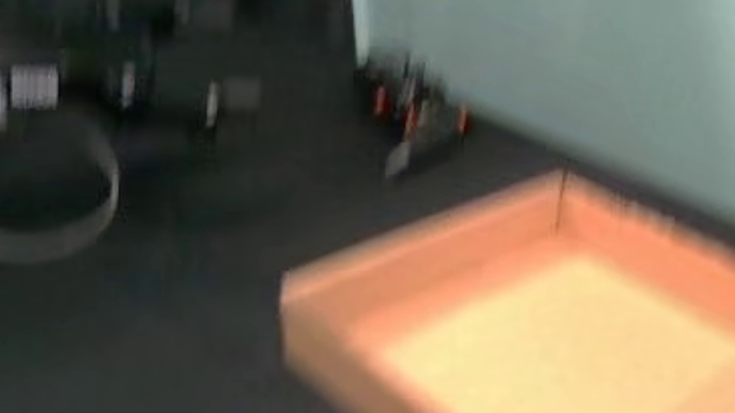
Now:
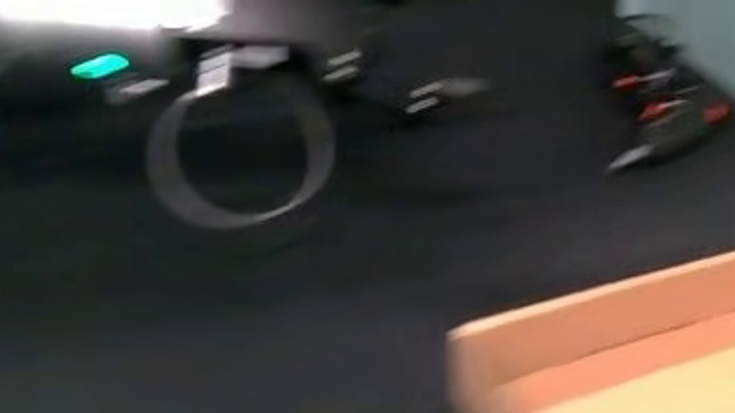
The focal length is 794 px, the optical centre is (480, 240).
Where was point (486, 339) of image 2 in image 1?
[314, 300]
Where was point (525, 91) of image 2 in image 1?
[290, 127]
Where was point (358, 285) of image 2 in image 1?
[170, 295]
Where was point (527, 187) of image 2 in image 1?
[312, 197]
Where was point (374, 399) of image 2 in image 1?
[212, 378]
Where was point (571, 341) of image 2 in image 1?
[384, 295]
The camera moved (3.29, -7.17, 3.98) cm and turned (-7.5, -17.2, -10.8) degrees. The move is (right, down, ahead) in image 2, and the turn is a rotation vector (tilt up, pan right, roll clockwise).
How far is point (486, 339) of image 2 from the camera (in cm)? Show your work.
Same point in image 1: (314, 300)
Lens distortion: small
With the camera's turn undone = (314, 300) rotated by (7.5, 17.2, 10.8) degrees = (556, 186)
Disparity in y = 186 - 339 = -153 px
Pixels from centre = 186 - 240 = -54 px
Depth = (focal length * move down - pixels from centre * move ahead) / disparity = (794 * (-7.17) - (-54) * 3.98) / (-153) = (-5692.98 - (-214.92)) / (-153) = -5478.06 / (-153) = 35.8 cm
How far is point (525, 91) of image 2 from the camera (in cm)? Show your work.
Same point in image 1: (290, 127)
Lens distortion: small
With the camera's turn undone = (290, 127) rotated by (7.5, 17.2, 10.8) degrees = (563, 10)
Disparity in y = 10 - 91 = -81 px
Pixels from centre = 10 - 240 = -230 px
Depth = (focal length * move down - pixels from centre * move ahead) / disparity = (794 * (-7.17) - (-230) * 3.98) / (-81) = (-5692.98 - (-915.4)) / (-81) = -4777.58 / (-81) = 59.0 cm
